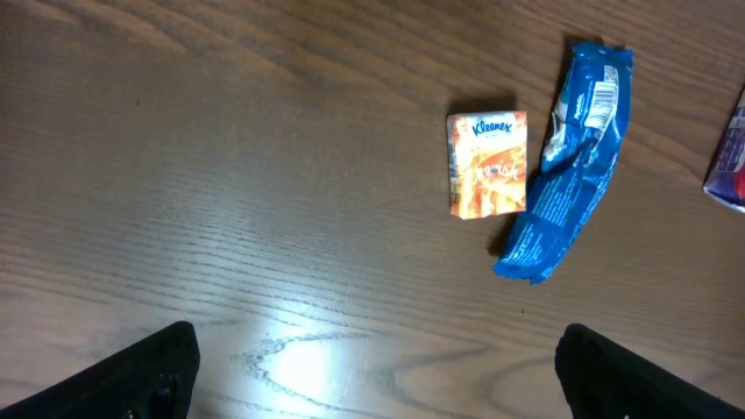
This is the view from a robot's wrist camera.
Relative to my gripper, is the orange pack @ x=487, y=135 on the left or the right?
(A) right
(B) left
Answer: A
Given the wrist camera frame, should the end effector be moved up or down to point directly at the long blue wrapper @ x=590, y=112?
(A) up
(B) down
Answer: A
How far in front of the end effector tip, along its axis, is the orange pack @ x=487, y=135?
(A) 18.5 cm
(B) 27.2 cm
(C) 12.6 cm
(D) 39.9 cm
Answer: A
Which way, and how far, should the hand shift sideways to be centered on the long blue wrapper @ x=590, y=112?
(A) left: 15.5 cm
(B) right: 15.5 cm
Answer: B
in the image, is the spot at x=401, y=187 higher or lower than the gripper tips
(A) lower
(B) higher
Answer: B
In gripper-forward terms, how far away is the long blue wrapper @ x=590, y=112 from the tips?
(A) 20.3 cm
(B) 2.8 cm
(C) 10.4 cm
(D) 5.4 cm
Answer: A
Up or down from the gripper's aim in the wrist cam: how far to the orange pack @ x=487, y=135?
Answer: up: 0.4 cm
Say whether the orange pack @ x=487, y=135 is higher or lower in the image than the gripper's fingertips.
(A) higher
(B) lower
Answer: A
